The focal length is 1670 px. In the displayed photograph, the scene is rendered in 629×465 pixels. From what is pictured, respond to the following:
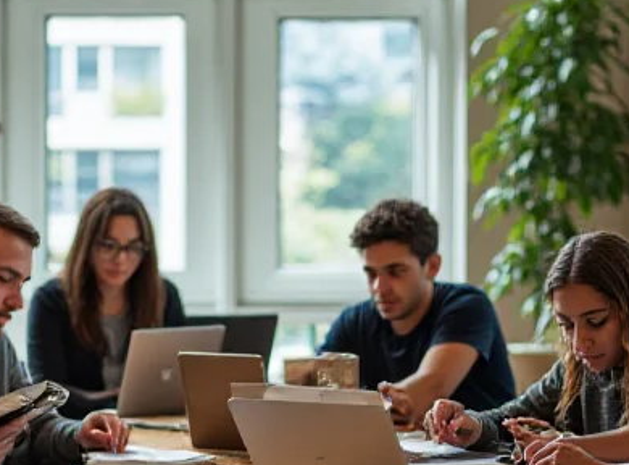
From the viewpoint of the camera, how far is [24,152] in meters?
7.11

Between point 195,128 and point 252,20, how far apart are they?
517mm

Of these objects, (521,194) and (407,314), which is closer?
(407,314)

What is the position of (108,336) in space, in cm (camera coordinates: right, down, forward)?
(-58, 29, 469)

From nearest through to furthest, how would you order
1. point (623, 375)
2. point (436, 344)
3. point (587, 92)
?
point (623, 375) < point (436, 344) < point (587, 92)

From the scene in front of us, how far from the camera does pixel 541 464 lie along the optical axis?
2.98m

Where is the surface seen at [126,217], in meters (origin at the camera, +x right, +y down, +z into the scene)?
(-0.53, -0.04, 4.71)

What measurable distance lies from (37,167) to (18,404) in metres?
3.96

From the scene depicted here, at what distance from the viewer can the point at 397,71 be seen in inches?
287

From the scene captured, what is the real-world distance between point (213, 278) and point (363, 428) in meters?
4.71

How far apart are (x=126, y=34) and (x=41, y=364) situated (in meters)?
2.85

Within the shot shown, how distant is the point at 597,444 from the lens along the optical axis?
10.6ft

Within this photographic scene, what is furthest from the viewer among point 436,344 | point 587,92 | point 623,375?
point 587,92

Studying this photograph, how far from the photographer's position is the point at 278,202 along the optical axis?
7.21m

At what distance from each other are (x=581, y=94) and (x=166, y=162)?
1.89 meters

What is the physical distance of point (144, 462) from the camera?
10.9 feet

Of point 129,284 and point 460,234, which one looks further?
point 460,234

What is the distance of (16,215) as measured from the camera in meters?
3.85

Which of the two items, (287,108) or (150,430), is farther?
(287,108)

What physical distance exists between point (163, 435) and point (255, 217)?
10.9 feet

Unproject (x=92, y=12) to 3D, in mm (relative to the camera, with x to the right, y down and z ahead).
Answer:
(-940, -932, 7118)

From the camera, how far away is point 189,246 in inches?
283

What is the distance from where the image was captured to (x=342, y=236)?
7266 millimetres
